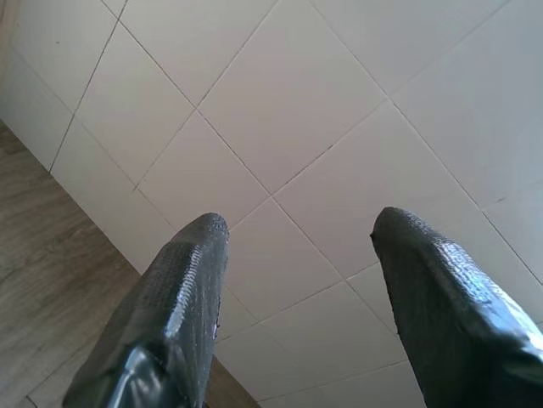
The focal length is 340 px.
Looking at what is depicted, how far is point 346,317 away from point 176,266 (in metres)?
0.618

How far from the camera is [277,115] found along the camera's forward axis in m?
0.519

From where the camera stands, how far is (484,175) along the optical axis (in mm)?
441

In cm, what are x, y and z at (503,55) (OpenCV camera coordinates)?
(26.1, -16.1, 38.6)

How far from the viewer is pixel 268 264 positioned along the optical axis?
0.652m

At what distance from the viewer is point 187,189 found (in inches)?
25.91

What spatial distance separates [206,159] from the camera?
61.0 cm

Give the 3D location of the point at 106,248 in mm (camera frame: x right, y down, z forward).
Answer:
(-403, 121, 826)

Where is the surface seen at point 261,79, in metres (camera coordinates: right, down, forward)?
(-0.016, -0.176, 0.505)

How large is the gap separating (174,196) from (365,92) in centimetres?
41.5

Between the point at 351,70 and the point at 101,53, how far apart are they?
0.448 meters

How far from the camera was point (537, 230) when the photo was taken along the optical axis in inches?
17.49

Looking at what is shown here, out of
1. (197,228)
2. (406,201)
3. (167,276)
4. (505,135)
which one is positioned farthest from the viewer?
(406,201)

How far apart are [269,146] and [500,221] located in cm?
34.2

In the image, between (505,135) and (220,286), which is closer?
(220,286)

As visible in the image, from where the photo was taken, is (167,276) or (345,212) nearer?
(167,276)

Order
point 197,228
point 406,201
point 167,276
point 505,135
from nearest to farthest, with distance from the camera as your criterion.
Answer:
point 167,276
point 197,228
point 505,135
point 406,201

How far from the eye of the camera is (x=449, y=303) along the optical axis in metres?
0.060

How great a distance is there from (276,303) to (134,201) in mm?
374

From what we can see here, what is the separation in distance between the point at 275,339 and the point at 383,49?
0.599 m

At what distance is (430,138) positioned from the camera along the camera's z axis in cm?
44.9

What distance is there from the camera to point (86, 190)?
2.619 ft

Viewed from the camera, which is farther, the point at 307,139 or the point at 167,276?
the point at 307,139
